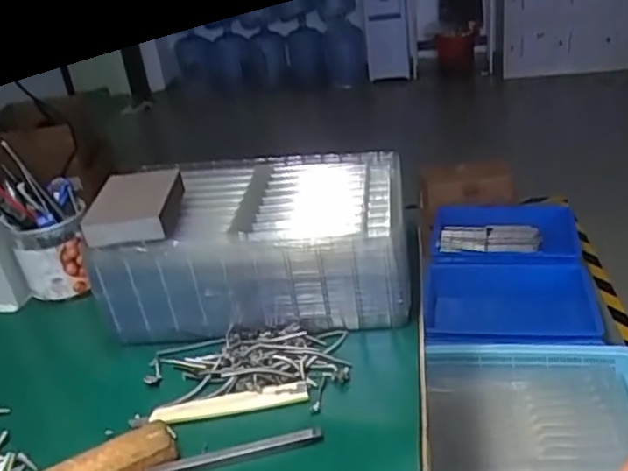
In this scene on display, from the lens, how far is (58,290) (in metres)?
0.656

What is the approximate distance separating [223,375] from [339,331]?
10.9 centimetres

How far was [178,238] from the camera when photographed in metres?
0.552

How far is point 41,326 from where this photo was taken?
2.205ft

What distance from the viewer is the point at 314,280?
544 millimetres

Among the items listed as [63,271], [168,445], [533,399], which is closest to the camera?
[168,445]

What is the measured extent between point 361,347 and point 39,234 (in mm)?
329

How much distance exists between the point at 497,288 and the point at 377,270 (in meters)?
1.121

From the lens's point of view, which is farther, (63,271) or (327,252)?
(63,271)

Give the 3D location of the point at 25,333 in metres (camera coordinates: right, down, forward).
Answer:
(-0.296, 0.101, 0.671)

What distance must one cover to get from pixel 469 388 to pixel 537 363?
0.352 feet

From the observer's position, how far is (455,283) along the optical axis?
1.581 metres

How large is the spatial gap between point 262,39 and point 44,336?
1997mm

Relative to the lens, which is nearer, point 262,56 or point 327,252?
point 327,252

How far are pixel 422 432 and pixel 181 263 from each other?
238 mm

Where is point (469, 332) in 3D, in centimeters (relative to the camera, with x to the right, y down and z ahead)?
(34.5, 21.6, 139.8)

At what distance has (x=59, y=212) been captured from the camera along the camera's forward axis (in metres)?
0.659

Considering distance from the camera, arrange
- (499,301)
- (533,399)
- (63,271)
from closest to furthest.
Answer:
(63,271)
(533,399)
(499,301)

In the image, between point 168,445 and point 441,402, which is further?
point 441,402

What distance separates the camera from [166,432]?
47.7 centimetres

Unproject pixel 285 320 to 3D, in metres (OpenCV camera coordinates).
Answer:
(-0.025, 0.076, 0.569)

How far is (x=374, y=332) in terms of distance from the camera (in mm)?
564

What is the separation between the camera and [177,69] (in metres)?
2.711
